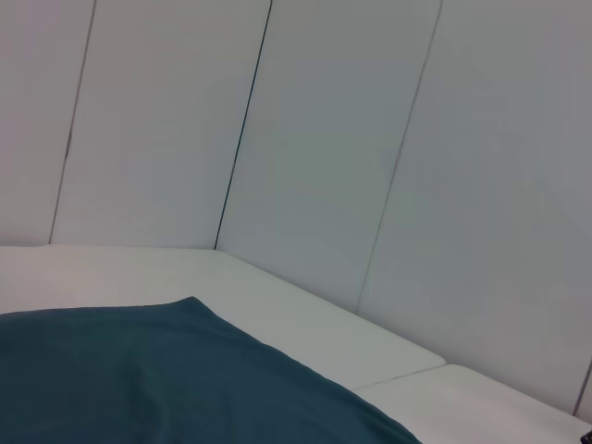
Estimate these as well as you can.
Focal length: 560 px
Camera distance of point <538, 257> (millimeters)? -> 840 millimetres.
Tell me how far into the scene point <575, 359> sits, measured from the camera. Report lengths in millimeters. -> 799 millimetres.
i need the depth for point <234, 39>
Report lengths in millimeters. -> 1163 millimetres.
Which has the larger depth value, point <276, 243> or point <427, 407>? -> Point <276, 243>.
